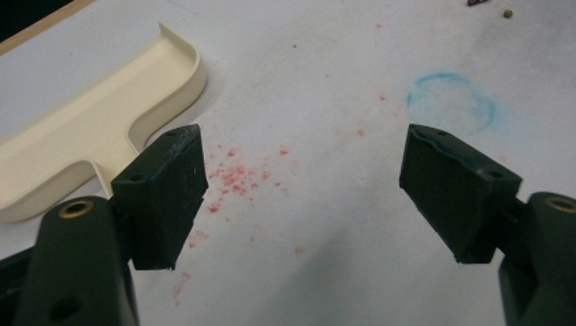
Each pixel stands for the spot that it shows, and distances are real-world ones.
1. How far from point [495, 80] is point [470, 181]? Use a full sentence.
Taking depth into account, point [470, 181] and point [495, 80] are 0.133 m apart.
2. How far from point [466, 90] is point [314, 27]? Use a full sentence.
Taking depth into account, point [314, 27] and point [466, 90] are 0.121 m apart.
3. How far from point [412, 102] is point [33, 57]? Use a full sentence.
Taking depth into account, point [33, 57] and point [412, 102] are 0.362 m apart.
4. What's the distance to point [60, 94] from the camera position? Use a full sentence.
Measured from the camera, point [60, 94] is 0.252 m away.
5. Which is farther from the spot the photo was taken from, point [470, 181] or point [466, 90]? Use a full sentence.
Of point [470, 181] and point [466, 90], the one with the larger depth is point [466, 90].
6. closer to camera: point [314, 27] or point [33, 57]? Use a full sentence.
Measured from the camera, the closer of point [314, 27] and point [33, 57] is point [314, 27].
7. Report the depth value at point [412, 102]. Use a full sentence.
In this image, the depth of point [412, 102] is roughly 0.174 m.
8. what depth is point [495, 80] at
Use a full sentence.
Seen from the camera, point [495, 80] lies at a depth of 0.171 m.
